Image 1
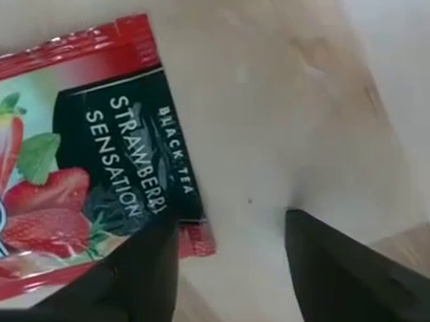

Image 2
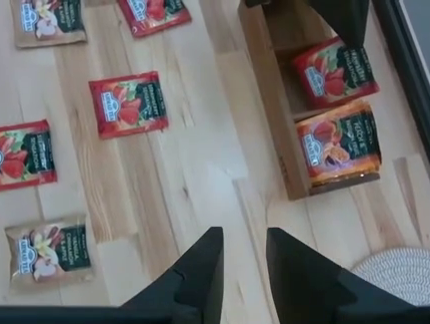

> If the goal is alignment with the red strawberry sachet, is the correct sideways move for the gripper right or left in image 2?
left
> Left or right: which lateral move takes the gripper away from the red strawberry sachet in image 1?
right
